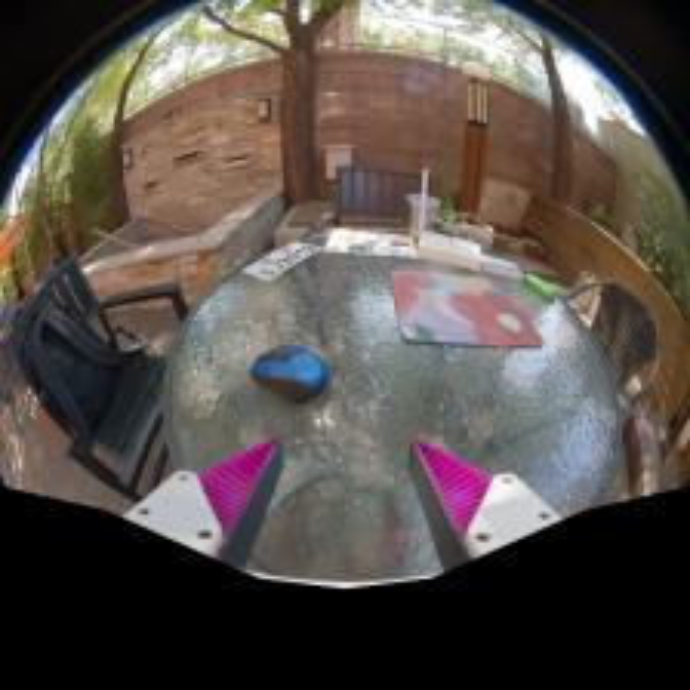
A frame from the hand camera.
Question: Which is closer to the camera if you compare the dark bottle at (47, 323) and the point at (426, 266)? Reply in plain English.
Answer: I can't spot any dark bottle.

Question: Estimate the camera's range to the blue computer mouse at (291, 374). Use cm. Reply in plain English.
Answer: The blue computer mouse at (291, 374) lies at roughly 28.2 cm from the camera.

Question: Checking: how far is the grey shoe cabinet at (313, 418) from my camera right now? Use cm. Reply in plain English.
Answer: I don't see the grey shoe cabinet anywhere in the frame.

